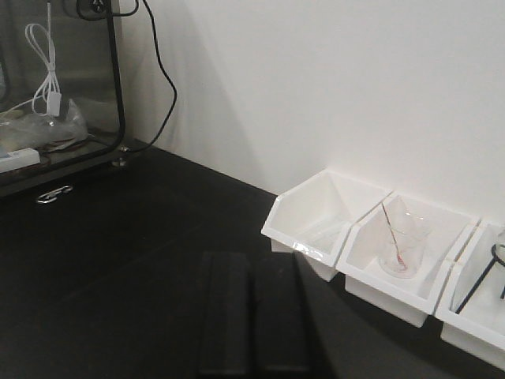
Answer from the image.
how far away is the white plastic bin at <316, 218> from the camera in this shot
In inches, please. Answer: 33.4 inches
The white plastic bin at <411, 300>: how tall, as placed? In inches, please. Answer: 4.2 inches
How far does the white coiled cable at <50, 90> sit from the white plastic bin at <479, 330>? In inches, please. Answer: 38.3 inches
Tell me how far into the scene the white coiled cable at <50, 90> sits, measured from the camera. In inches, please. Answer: 36.6 inches
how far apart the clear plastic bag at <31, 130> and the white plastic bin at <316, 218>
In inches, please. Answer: 27.6 inches
